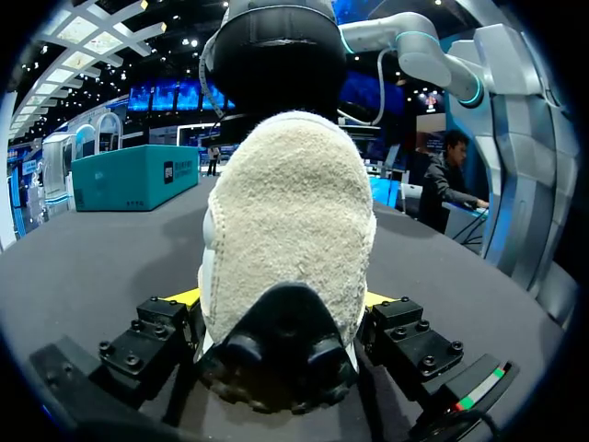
The photo places pixel x=157, y=207 at a depth of 0.36 m.
The range from the camera to pixel x=174, y=117 is 4.23 m.
The camera is separated from pixel x=192, y=312 by 0.07 m.
In this image, pixel x=408, y=205 is behind pixel x=282, y=139 by roughly 1.50 m.
Between pixel x=210, y=116 and pixel x=416, y=87, the one lying at greater depth is pixel x=210, y=116.
